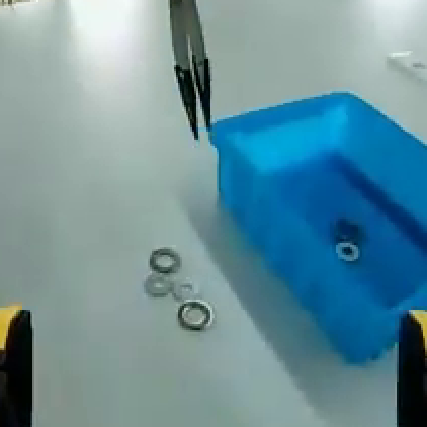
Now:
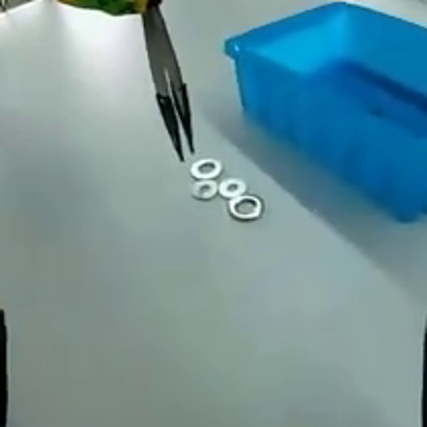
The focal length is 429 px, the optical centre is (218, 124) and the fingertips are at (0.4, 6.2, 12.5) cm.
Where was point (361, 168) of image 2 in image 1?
[321, 303]
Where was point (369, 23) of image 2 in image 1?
[369, 122]
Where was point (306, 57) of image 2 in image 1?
[295, 150]
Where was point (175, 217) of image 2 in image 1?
[123, 305]
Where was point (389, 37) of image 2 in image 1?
[387, 144]
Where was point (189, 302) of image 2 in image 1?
[118, 404]
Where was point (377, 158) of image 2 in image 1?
[338, 302]
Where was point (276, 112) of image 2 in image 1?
[250, 214]
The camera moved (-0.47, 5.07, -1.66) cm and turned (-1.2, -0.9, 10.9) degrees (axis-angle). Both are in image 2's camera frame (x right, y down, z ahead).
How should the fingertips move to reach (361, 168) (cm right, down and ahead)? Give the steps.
Match in image 1: (321, 303)
Lens distortion: too large to triangulate
Depth by eye ≈ 21.6 cm
Right of the camera ≈ 7.5 cm
Down from the camera ≈ 2.3 cm
Offset = (right, down, depth) - fingertips = (7.5, 2.3, 21.6) - (0.4, 6.2, 12.5) = (7.1, -3.9, 9.1) cm
Would the fingertips close on that exact spot? no
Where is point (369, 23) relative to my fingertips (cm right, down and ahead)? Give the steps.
Match in image 1: (369, 122)
Lens distortion: too large to triangulate
Depth by eye ≈ 31.2 cm
Right of the camera ≈ 11.7 cm
Down from the camera ≈ -7.9 cm
Offset = (right, down, depth) - fingertips = (11.7, -7.9, 31.2) - (0.4, 6.2, 12.5) = (11.3, -14.1, 18.7) cm
Would the fingertips close on that exact spot? no
